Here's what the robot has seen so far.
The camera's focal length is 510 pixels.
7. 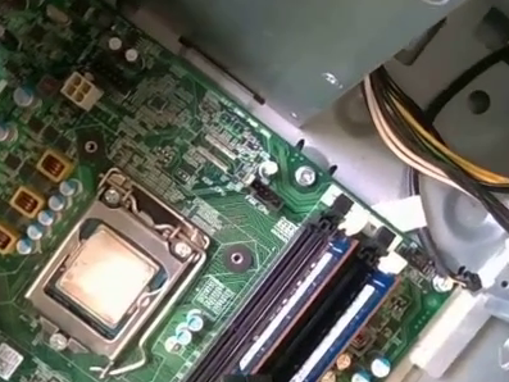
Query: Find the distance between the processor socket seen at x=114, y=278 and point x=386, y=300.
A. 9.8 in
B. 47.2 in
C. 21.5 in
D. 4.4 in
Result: D
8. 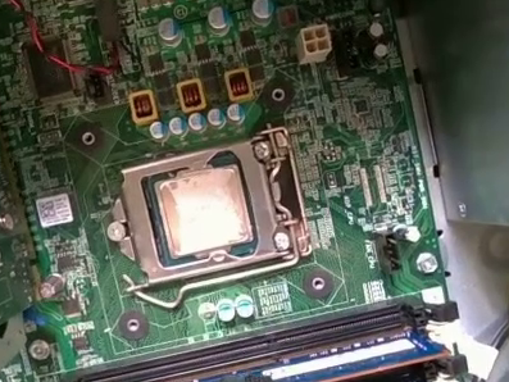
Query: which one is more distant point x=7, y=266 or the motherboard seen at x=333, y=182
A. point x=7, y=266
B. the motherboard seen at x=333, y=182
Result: B
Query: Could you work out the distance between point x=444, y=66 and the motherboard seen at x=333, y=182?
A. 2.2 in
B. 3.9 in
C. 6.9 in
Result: A
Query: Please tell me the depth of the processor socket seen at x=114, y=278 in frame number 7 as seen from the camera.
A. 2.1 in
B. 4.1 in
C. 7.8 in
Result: C
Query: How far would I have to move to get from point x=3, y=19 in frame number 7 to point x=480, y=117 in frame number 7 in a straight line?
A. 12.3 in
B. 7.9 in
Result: B
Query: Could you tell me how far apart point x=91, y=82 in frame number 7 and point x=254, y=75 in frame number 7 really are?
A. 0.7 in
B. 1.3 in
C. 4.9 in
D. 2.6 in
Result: D
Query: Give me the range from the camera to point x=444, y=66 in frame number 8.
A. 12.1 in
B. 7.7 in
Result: B
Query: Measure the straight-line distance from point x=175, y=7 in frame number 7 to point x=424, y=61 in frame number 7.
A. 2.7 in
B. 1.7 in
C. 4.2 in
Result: C
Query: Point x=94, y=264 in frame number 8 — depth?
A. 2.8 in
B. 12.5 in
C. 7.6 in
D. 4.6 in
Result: C
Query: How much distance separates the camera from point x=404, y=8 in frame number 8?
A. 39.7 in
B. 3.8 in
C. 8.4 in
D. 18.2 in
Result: C
